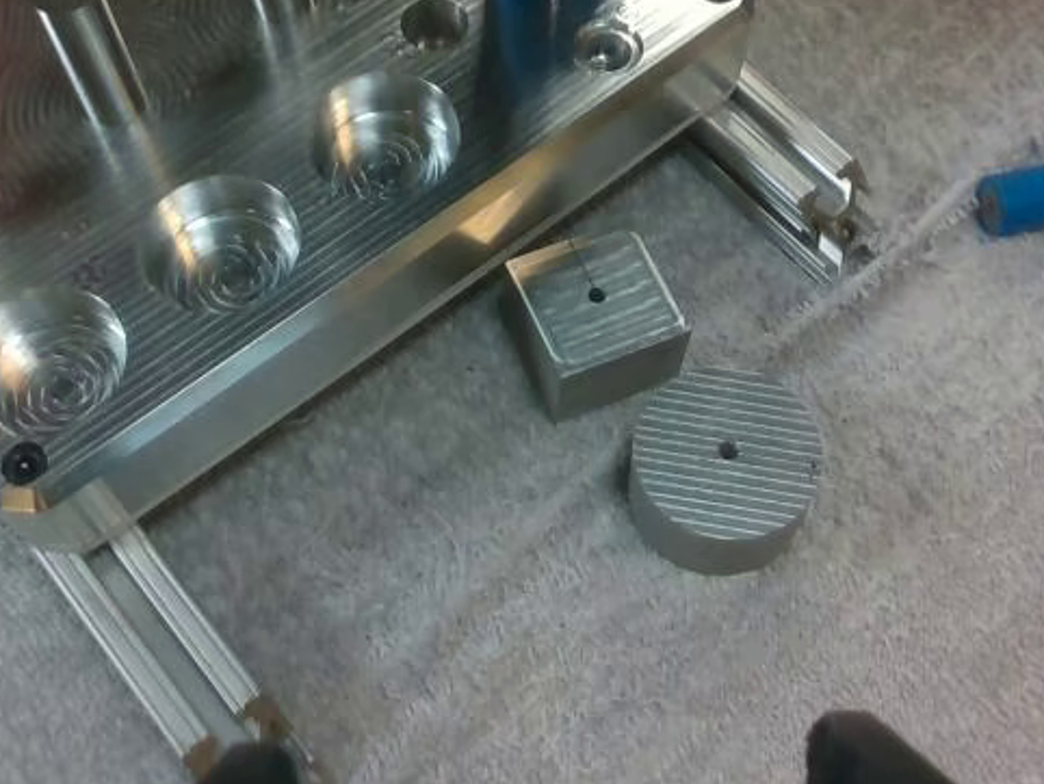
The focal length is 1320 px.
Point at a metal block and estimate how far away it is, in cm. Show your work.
Location: (601, 328)
Opposite edges: (562, 243), (629, 394)
Size in the image = √((629 - 562)² + (394 - 243)²) = 165 px
Real size ≈ 4.6 cm
Depth = focal length · real size / size in the image = 1320 · 4.6 / 165 = 36.8 cm
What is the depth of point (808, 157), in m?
0.387
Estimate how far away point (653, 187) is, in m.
0.411
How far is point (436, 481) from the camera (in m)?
0.369
